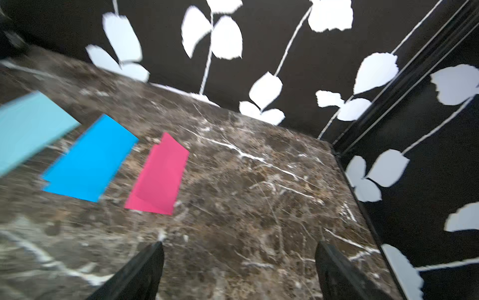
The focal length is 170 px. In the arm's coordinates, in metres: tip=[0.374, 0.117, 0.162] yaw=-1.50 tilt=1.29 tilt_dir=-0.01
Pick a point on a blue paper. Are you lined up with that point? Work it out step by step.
Blue paper: at (80, 175)
Where the gripper would land, going straight down: (201, 298)
Gap right in the picture ~ -0.180 m
Gap up in the picture ~ 0.105 m
Picture right, in the arm's axes = (cos(yaw), sin(yaw)) = (cos(-1.50), sin(-1.50)) = (0.071, -0.997)
Picture up, in the arm's axes = (-sin(yaw), cos(yaw)) = (0.997, 0.071)
Move = gap right * picture right + gap up * picture up = -0.180 * (0.071, -0.997) + 0.105 * (0.997, 0.071) = (0.092, 0.187) m
Target = tip + move = (0.374, 0.117) + (0.092, 0.187) = (0.466, 0.304) m
Length of the move = sqrt(0.092**2 + 0.187**2) = 0.208 m
Lined up (within 0.02 m)? 0.208 >= 0.02, so no
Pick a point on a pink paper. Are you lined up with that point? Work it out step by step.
Pink paper: at (157, 202)
Where the gripper would land, going straight down: (201, 298)
Gap right in the picture ~ -0.081 m
Gap up in the picture ~ 0.095 m
Picture right, in the arm's axes = (cos(yaw), sin(yaw)) = (cos(-1.50), sin(-1.50)) = (0.071, -0.997)
Picture up, in the arm's axes = (-sin(yaw), cos(yaw)) = (0.997, 0.071)
Move = gap right * picture right + gap up * picture up = -0.081 * (0.071, -0.997) + 0.095 * (0.997, 0.071) = (0.089, 0.088) m
Target = tip + move = (0.374, 0.117) + (0.089, 0.088) = (0.463, 0.205) m
Length of the move = sqrt(0.089**2 + 0.088**2) = 0.125 m
Lined up (within 0.02 m)? 0.125 >= 0.02, so no
